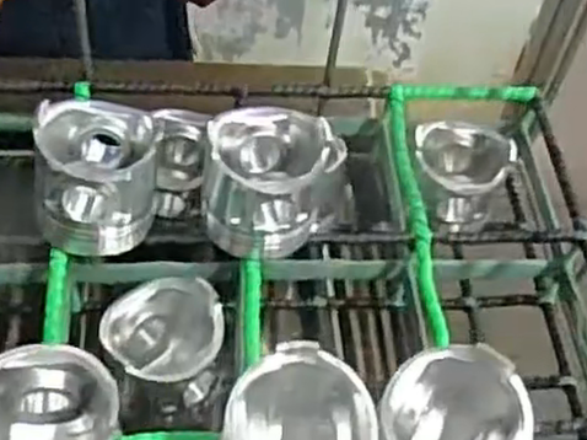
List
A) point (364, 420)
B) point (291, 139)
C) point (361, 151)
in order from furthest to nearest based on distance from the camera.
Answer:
point (361, 151)
point (291, 139)
point (364, 420)

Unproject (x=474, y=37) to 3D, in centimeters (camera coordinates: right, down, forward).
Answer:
(30.3, -30.5, 144.1)

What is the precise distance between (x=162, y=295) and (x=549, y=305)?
12.68 inches

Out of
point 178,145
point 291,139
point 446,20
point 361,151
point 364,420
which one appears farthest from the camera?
point 446,20

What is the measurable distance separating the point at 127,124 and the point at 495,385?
0.306 metres

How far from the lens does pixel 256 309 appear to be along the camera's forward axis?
60.1cm

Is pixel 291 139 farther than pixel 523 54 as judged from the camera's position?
No

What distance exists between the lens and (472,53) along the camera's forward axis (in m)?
1.459

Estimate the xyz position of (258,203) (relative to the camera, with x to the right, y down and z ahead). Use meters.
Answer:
(-0.023, -0.011, 0.584)

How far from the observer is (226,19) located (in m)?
1.349

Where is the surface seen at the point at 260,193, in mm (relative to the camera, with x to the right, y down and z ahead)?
(-21, -18, 578)

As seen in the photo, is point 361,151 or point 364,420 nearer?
point 364,420

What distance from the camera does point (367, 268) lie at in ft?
2.271

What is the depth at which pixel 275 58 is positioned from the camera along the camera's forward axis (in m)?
1.402

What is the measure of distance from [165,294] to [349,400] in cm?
19.9

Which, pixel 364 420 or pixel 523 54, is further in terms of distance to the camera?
pixel 523 54

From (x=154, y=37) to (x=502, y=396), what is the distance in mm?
478

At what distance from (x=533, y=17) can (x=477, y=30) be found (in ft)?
0.329

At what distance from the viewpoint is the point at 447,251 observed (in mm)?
778

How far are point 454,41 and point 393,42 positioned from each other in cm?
10.5

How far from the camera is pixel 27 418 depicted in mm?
495

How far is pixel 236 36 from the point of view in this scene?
137.2 cm

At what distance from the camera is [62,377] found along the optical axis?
1.583 ft
